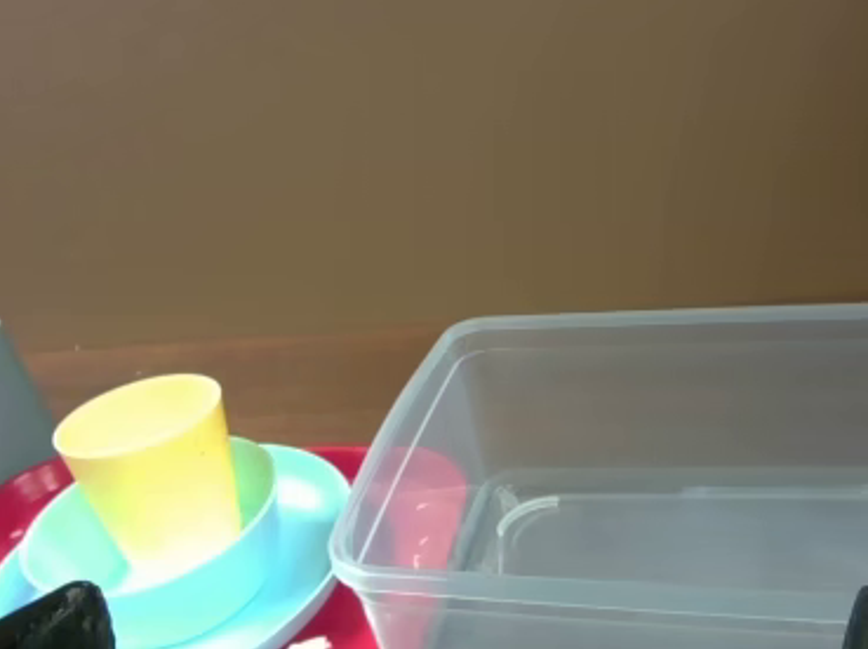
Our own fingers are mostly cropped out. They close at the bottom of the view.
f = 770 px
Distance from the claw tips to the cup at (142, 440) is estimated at twelve inches.
